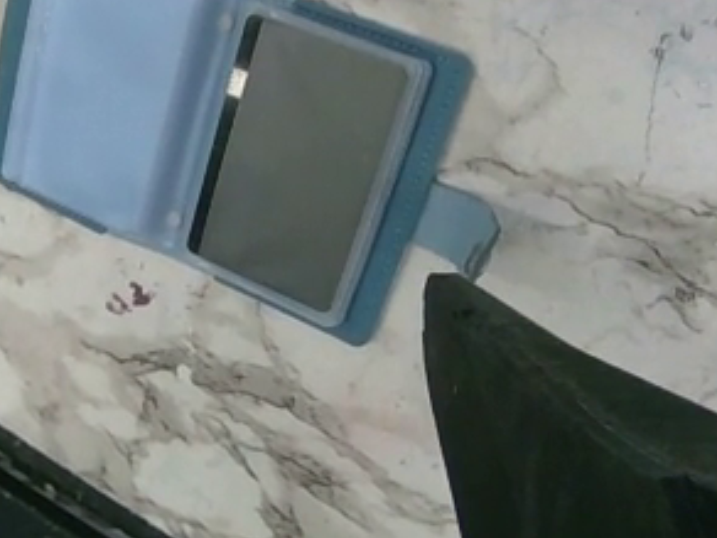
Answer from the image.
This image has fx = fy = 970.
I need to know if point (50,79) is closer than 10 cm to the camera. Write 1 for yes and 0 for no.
0
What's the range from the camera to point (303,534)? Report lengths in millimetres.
It's roughly 372 mm from the lens.
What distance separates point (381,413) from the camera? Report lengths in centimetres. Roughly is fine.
Point (381,413) sits about 34 cm away.
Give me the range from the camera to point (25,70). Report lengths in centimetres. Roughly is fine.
The depth is 32 cm.
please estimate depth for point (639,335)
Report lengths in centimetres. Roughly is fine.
Depth: 31 cm.
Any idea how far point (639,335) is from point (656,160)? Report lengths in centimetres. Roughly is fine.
approx 5 cm
